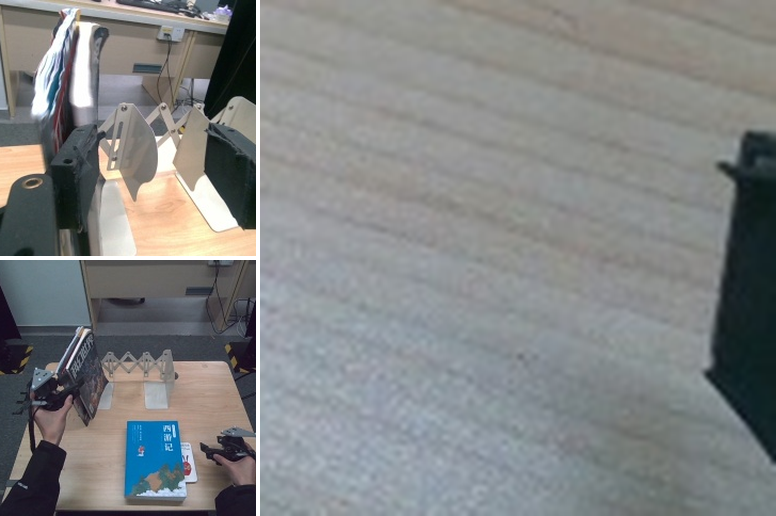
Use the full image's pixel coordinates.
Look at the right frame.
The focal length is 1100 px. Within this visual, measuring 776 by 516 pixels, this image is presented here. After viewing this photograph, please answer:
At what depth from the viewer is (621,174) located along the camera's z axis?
0.492 ft

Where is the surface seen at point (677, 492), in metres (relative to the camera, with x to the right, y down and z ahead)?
(0.017, 0.026, 0.134)

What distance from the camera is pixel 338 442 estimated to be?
0.433ft

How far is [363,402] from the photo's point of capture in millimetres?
134

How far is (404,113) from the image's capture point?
15.1cm

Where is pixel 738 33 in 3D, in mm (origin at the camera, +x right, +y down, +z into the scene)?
(30, -32, 161)

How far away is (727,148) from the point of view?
0.153m

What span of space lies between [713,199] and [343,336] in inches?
2.00

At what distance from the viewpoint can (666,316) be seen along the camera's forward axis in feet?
0.468

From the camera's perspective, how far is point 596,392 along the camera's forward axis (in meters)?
0.138

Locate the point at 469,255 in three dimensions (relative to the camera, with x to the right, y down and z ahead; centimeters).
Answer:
(-0.7, 0.0, 14.3)

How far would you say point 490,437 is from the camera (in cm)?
13.4

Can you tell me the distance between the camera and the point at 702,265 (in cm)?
14.6

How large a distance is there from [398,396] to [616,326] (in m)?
0.028
